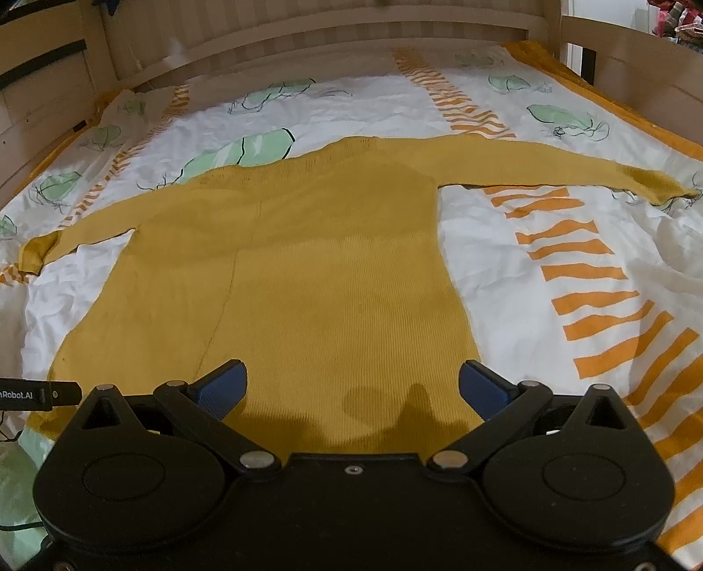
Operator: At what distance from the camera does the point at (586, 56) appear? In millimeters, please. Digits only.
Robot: 648
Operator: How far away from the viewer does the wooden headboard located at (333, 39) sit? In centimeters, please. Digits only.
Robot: 97.4
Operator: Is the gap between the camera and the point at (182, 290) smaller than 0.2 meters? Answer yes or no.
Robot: No.
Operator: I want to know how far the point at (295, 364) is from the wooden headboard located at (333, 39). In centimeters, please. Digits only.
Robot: 125.1
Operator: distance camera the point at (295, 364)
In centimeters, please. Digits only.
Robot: 20.9
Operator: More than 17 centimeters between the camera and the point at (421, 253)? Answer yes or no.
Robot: Yes.
